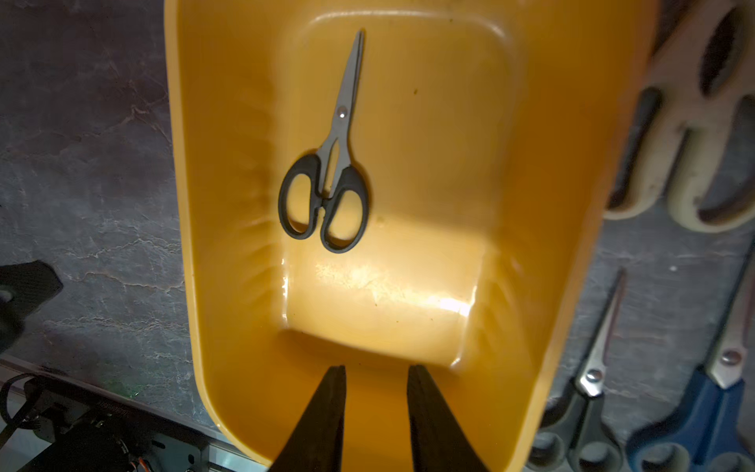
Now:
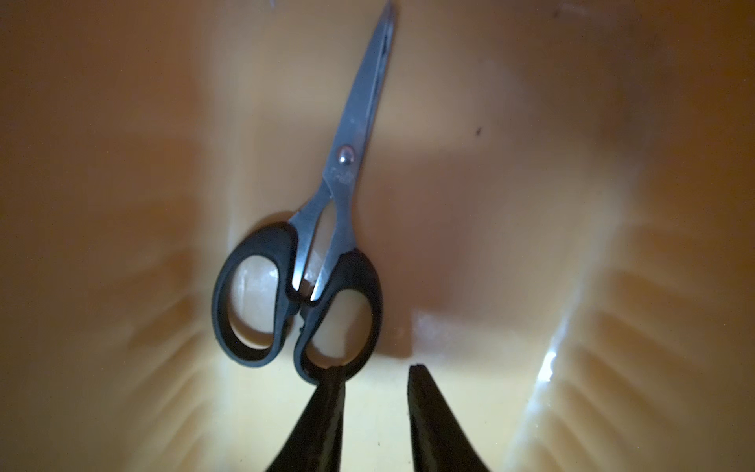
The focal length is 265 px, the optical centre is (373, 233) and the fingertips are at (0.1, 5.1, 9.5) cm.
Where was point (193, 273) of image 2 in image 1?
[268, 184]
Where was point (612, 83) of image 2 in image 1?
[494, 54]
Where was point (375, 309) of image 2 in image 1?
[364, 204]
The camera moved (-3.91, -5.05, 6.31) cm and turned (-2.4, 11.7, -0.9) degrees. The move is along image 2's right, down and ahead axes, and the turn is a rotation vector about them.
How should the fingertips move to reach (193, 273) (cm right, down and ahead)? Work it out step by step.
In image 1: (268, 184)
Lens distortion: small
Corrected for the turn = (268, 184) rotated by (2.4, -11.7, 0.9) degrees = (198, 164)
Shift in y = 164 - 273 = -109 px
Pixels from centre = 164 - 233 = -69 px
Depth = (focal length * move down - pixels from centre * move ahead) / shift = (265 * (-5.05) - (-69) * 6.31) / (-109) = (-1338.25 - (-435.39)) / (-109) = -902.86 / (-109) = 8.3 cm
Right of the camera = (x - centre x) * depth / focal length = (193 - 373) * 8.3 / 265 = -5.6 cm
Down from the camera = (y - centre y) * depth / focal length = (273 - 233) * 8.3 / 265 = 1.3 cm
Offset = (right, down, depth) - fingertips = (-5.6, 1.3, 8.3) - (0.1, 5.1, 9.5) = (-5.7, -3.8, -1.2) cm
Would the fingertips close on that exact spot? no
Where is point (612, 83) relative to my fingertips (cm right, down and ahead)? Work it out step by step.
In image 1: (494, 54)
Lens distortion: small
Corrected for the turn = (494, 54) rotated by (2.4, -11.7, 0.9) degrees = (439, 52)
Shift in x = 439 - 612 = -173 px
Pixels from centre = 439 - 373 = 66 px
Depth = (focal length * move right - pixels from centre * move ahead) / shift = (265 * (-3.91) - 66 * 6.31) / (-173) = (-1036.15 - 416.46) / (-173) = -1452.61 / (-173) = 8.4 cm
Right of the camera: about 7.7 cm
Down from the camera: about -4.4 cm
Offset = (right, down, depth) - fingertips = (7.7, -4.4, 8.4) - (0.1, 5.1, 9.5) = (7.6, -9.5, -1.1) cm
Would the fingertips close on that exact spot? no
